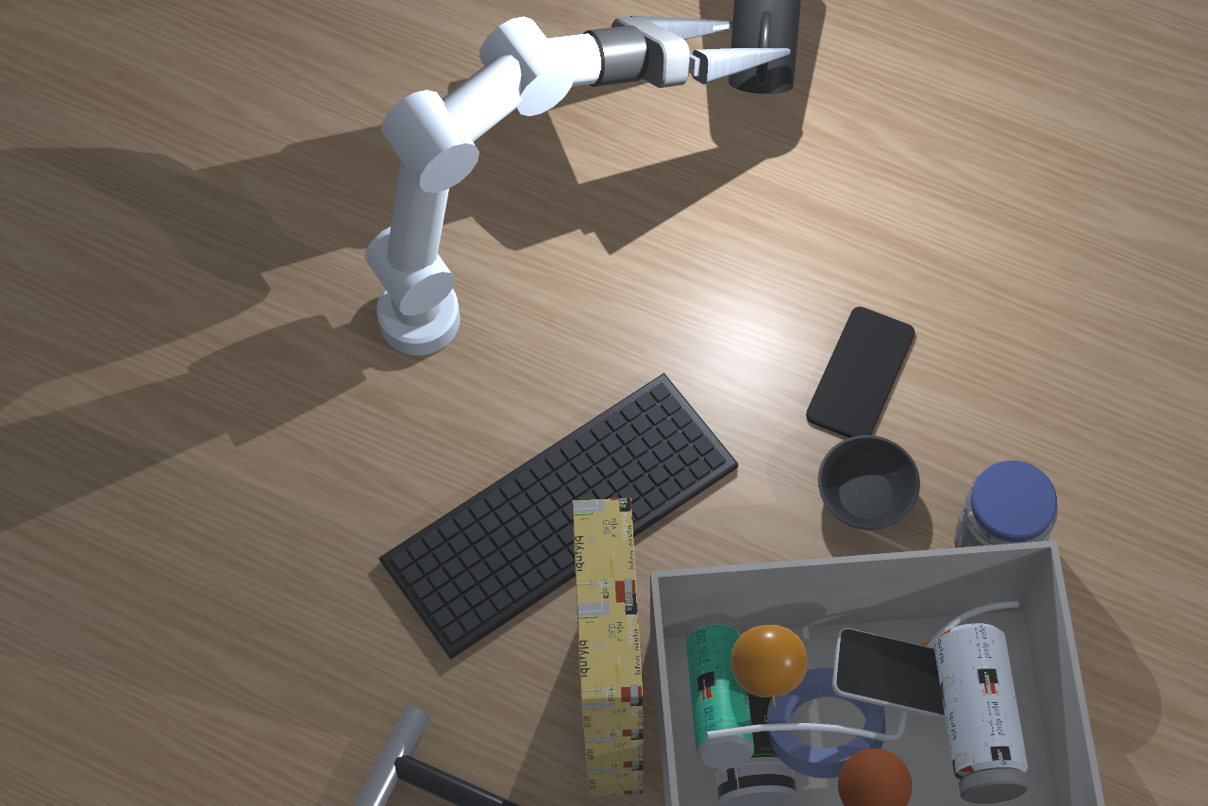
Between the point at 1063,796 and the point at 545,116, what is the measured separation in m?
0.942

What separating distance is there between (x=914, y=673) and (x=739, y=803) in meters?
0.209

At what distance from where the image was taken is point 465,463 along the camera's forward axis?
7.346 ft

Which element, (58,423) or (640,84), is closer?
(58,423)

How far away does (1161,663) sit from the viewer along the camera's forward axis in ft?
6.988

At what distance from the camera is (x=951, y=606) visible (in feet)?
6.981

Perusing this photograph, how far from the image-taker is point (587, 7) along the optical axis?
2493mm

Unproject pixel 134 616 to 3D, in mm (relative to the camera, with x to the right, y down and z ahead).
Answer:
(-473, 216, 2171)

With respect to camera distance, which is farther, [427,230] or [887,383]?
[887,383]

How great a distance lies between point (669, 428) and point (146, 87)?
739 millimetres

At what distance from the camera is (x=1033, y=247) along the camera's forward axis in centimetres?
234.1

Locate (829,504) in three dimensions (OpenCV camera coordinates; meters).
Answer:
(0.229, 0.103, 2.190)

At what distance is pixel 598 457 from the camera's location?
222.1 centimetres

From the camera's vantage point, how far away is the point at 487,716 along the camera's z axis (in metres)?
2.118

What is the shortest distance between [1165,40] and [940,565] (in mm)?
784

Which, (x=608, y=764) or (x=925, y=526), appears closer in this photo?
(x=608, y=764)

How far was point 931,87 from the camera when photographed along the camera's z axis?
243.6 cm
